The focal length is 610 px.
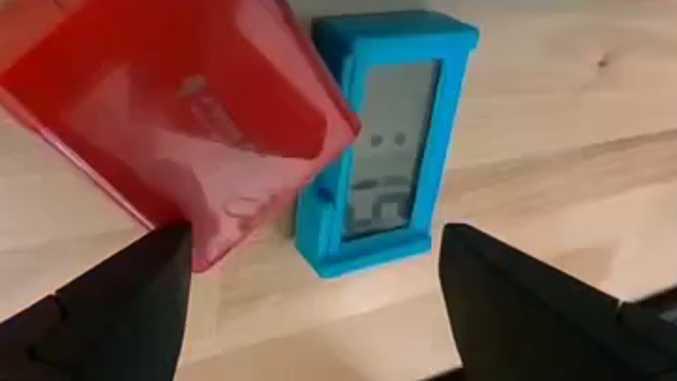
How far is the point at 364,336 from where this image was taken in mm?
206

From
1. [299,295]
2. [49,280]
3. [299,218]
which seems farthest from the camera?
[299,295]

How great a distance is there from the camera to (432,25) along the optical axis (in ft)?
0.46

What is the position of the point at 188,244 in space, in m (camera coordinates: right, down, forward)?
(-0.025, 0.009, 0.099)

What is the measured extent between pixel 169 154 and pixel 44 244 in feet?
0.15

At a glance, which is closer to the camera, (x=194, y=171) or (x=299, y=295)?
(x=194, y=171)

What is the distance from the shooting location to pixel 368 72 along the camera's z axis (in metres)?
0.13

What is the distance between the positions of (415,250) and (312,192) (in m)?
0.04

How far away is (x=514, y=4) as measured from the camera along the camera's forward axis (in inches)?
6.52

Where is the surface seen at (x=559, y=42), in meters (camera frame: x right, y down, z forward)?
(0.064, -0.044, 0.184)

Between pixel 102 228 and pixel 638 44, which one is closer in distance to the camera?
pixel 102 228

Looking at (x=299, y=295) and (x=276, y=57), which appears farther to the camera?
(x=299, y=295)

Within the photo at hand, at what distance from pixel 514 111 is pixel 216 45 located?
0.384 ft

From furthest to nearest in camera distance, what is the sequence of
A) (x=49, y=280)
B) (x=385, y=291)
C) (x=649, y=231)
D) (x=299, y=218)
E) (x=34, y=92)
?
(x=649, y=231) > (x=385, y=291) > (x=299, y=218) > (x=49, y=280) > (x=34, y=92)

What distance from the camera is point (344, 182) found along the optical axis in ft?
0.47

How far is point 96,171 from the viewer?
0.10m

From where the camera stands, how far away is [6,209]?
0.12 meters

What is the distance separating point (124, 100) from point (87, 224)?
1.84 inches

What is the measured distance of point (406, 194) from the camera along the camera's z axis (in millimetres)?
159

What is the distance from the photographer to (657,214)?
10.87 inches

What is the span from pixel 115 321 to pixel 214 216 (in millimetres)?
46

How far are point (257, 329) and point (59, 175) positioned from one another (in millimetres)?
79

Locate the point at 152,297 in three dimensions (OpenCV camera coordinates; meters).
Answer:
(-0.025, 0.014, 0.080)
